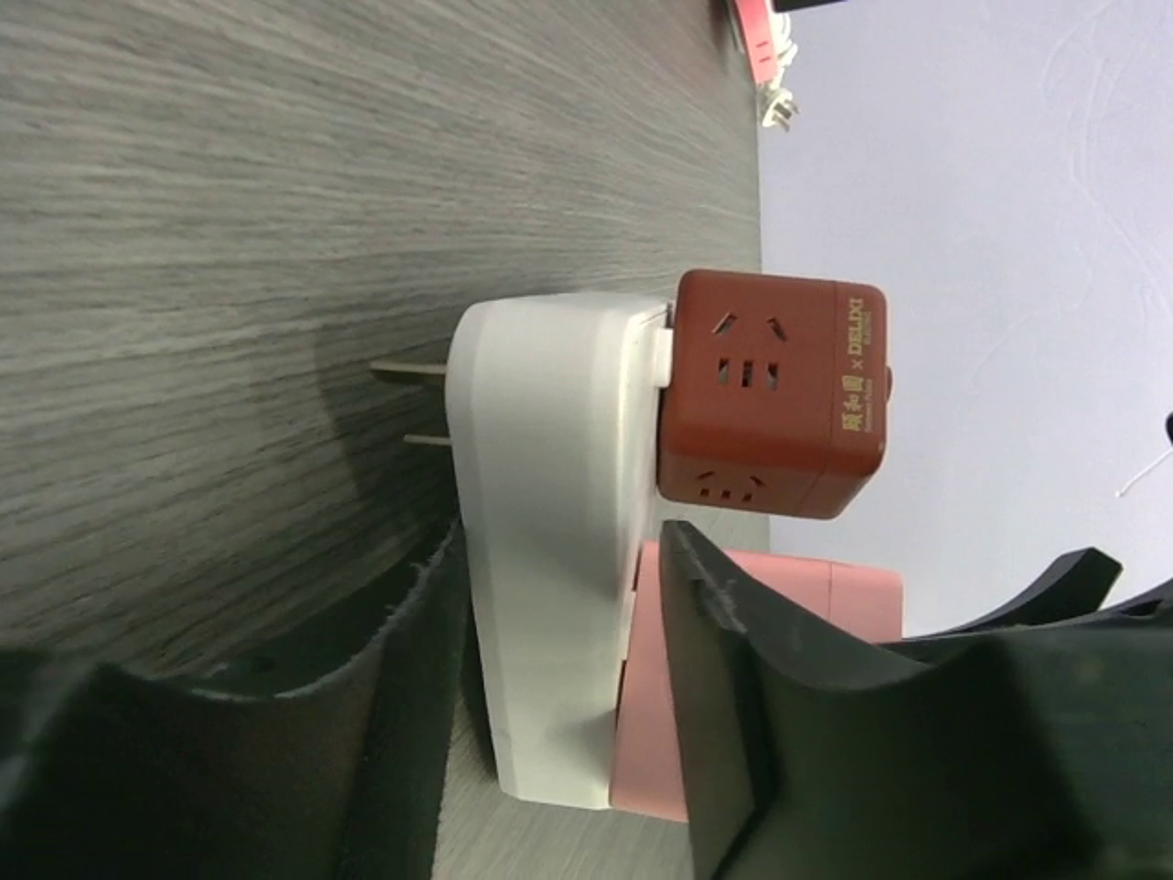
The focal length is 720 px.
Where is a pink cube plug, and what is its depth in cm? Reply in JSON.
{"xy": [847, 598], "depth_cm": 16.4}
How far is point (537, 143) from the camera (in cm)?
21.5
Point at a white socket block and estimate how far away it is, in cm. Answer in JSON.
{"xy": [552, 477], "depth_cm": 12.5}
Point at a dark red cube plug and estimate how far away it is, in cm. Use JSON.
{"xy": [770, 393], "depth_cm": 17.8}
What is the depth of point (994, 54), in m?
0.582
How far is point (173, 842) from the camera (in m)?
0.045
